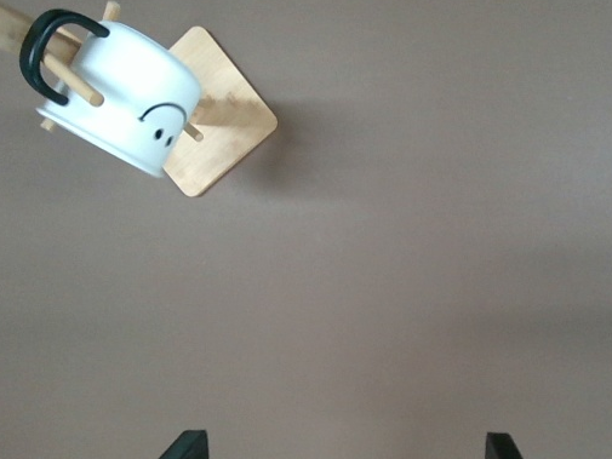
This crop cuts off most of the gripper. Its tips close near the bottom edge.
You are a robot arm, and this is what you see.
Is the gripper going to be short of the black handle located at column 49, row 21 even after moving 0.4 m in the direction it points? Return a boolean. false
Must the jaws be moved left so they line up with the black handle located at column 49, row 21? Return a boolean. true
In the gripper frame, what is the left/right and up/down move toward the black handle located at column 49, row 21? 0.204 m to the left, then 0.218 m up
